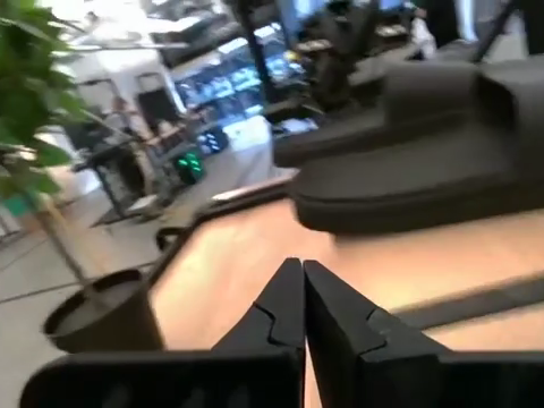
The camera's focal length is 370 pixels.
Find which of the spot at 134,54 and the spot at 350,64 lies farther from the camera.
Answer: Farther: the spot at 134,54
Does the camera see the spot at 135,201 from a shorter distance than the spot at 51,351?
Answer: No
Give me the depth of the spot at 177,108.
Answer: 17.5 ft, roughly.
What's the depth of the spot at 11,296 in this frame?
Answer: 11.4 ft, roughly.
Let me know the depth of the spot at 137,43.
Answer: 16.5 ft or so.
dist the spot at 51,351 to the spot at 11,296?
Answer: roughly 5.5 ft
